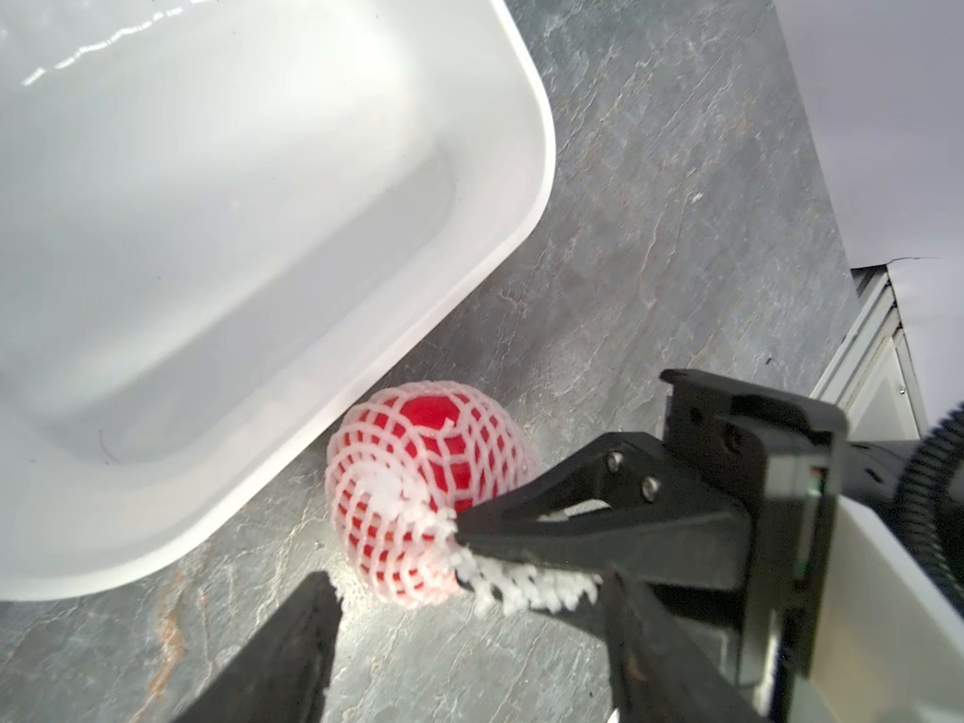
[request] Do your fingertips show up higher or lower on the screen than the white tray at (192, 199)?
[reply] In the camera image, the fingertips appear lower than the white tray at (192, 199).
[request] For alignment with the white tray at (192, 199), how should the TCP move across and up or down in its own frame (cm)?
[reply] The gripper should go 11.3 cm to the left and 6.6 cm up.
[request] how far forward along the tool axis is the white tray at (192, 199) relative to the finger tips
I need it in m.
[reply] Roughly 0.122 m.
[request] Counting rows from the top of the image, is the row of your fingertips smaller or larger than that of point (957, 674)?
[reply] The row number is smaller for the fingertips.
